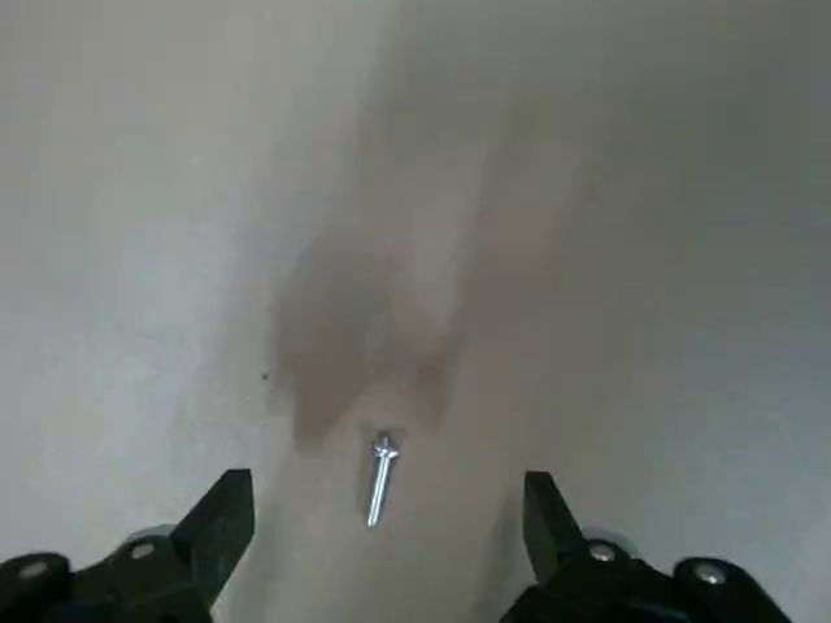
gripper approach offset of the long silver screw ... 15mm
